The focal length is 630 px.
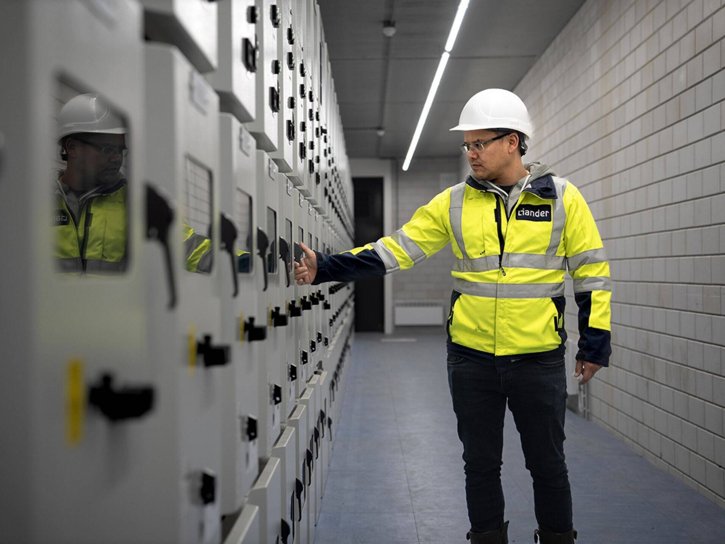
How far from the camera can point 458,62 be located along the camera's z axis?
6.50 meters

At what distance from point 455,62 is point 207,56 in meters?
5.78

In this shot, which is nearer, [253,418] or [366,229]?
[253,418]

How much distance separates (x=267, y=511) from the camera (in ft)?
4.88

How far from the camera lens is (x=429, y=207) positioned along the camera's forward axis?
7.76 feet

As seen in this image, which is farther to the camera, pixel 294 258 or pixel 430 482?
pixel 430 482

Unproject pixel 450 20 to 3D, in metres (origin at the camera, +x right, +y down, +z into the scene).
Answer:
(0.73, -2.10, 5.30)

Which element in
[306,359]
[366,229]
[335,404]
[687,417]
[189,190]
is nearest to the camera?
[189,190]

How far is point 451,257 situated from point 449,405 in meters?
6.94

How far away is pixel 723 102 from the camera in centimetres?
300

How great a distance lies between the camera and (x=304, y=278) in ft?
7.34

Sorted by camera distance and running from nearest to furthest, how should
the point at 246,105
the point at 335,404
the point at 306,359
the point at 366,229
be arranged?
1. the point at 246,105
2. the point at 306,359
3. the point at 335,404
4. the point at 366,229

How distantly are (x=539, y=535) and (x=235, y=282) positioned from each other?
64.7 inches

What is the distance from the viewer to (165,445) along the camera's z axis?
0.87 m

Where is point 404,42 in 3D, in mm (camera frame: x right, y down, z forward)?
(389, -2100, 5828)

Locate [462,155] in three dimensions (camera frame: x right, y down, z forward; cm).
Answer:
(183, -212, 1162)

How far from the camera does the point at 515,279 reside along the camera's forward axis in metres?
2.15

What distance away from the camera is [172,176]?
0.88 metres

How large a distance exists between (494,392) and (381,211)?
32.7 feet

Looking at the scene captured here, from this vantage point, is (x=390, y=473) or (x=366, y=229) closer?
(x=390, y=473)

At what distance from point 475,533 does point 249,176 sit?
155 cm

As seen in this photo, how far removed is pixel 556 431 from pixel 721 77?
1974 mm

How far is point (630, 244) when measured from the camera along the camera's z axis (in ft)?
13.5
